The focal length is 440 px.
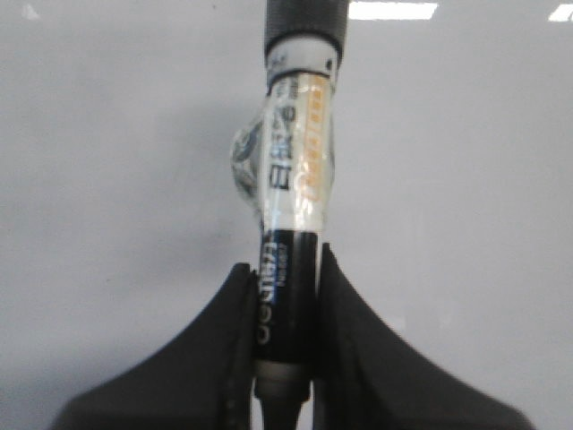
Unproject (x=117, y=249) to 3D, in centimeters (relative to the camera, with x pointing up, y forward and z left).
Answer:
(-2.7, 21.7, 8.3)

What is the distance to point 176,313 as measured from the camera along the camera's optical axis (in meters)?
0.23

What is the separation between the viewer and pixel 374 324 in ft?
0.29

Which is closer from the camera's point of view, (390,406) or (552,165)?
(390,406)

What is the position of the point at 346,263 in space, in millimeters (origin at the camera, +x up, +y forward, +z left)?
(-36, 229, -31)

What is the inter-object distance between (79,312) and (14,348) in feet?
0.13

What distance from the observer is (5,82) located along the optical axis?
0.19 m

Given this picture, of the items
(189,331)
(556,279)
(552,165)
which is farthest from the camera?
(556,279)

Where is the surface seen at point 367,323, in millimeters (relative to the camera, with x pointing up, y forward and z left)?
(-26, 89, -16)

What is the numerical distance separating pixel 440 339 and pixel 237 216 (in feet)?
0.44

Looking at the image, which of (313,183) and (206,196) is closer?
(313,183)

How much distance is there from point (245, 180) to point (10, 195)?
5.53 inches

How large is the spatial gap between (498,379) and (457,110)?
6.43 inches

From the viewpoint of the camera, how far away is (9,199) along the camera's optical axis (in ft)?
0.67

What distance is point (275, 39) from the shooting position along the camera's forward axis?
11.6 cm

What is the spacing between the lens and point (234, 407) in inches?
2.70

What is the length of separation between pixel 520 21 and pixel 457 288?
13.6cm

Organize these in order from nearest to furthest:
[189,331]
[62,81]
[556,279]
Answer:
1. [189,331]
2. [62,81]
3. [556,279]

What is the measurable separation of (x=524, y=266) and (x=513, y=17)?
0.13m

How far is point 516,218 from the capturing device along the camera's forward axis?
22.9 cm

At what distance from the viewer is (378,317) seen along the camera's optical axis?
0.303 ft

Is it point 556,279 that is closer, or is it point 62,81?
point 62,81

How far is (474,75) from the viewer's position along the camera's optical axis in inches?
8.09
